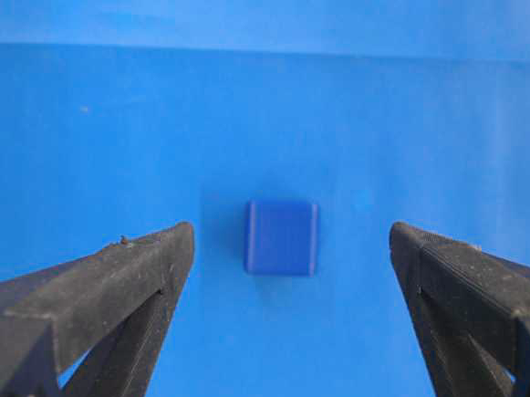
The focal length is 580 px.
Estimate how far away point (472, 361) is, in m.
0.128
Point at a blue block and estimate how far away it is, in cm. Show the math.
Location: (280, 239)
Endpoints: (279, 275), (282, 201)
Size in the image = sqrt((282 - 279)^2 + (275 - 201)^2) = 74 px
Actual size: about 4.0 cm
Distance = focal length * actual size / size in the image = 580 * 4.0 / 74 = 31.4 cm
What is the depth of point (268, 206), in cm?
31.4
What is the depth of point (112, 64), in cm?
35.0
